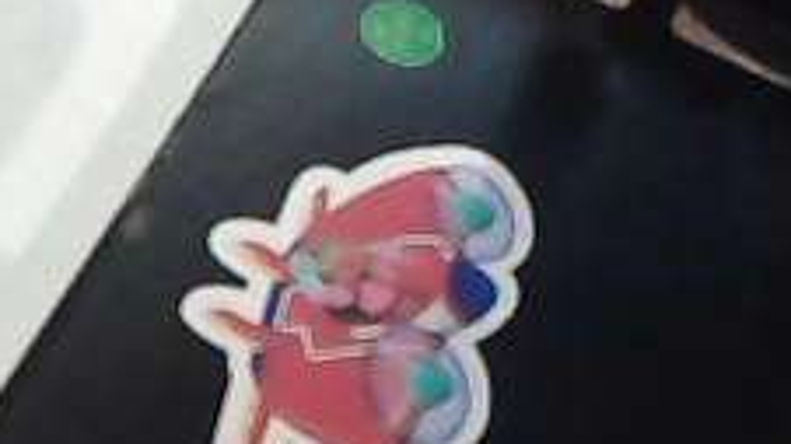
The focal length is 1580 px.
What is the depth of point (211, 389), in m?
0.16
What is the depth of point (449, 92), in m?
0.19
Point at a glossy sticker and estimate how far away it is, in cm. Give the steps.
Position in the image: (365, 298)
Endpoints: (187, 319), (509, 312)
Size in the image = √((509 − 187)² + (319 − 312)²) = 322 px
Actual size ≈ 3.6 cm
Distance from the camera = focal length × actual size ÷ size in the image = 1580 × 3.6 ÷ 322 = 17.7 cm
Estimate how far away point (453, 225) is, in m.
0.18
